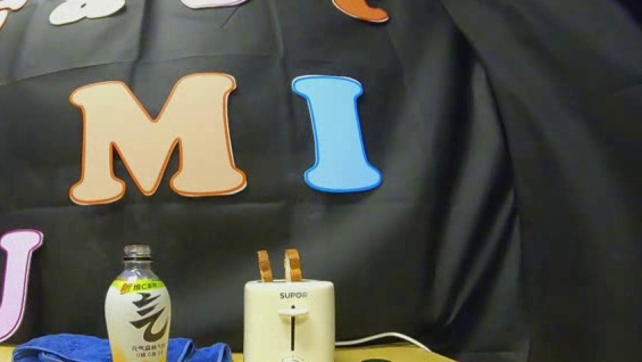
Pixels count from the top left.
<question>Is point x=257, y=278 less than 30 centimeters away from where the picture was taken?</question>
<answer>Nope</answer>
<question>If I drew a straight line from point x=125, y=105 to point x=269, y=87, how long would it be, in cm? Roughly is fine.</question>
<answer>Close to 31 centimeters.</answer>
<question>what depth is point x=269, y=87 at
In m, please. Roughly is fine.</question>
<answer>Depth: 0.75 meters.</answer>
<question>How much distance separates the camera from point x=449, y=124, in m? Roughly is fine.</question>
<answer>I'd estimate 0.78 meters.</answer>
